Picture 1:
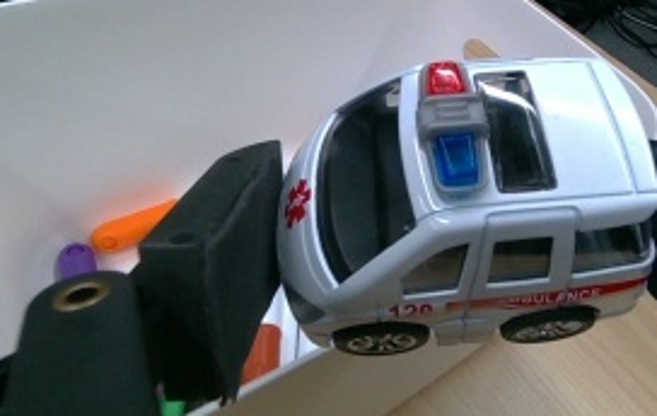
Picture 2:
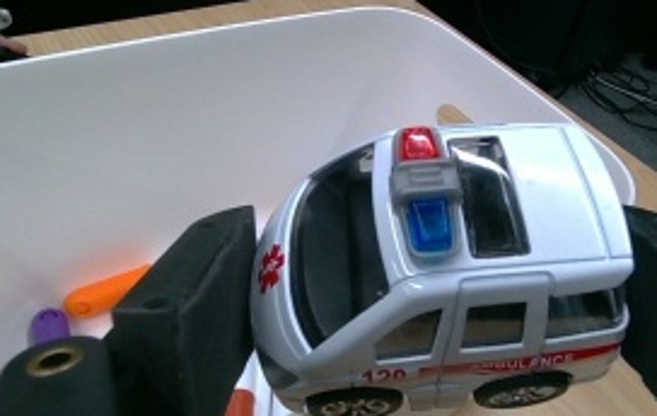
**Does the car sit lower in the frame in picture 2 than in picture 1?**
yes

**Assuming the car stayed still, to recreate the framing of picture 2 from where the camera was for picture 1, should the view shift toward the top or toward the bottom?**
toward the top

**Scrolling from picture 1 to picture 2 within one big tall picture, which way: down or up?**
up

